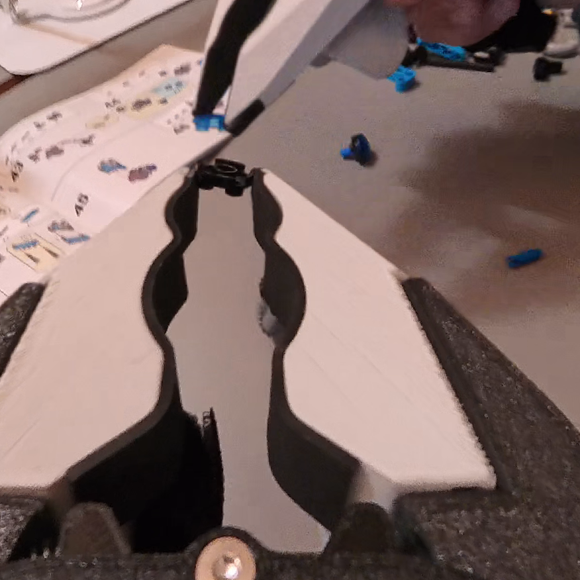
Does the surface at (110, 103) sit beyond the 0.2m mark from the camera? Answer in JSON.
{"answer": true}
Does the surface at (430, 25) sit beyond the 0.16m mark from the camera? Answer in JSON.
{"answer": true}
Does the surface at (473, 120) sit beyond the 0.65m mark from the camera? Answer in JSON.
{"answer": false}
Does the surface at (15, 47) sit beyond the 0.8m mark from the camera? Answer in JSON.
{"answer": false}
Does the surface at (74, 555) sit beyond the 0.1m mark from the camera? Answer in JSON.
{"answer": false}
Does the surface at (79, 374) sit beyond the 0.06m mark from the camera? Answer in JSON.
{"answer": true}
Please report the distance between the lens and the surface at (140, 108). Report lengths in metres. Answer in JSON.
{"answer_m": 0.349}
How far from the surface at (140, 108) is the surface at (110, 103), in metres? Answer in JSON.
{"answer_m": 0.025}
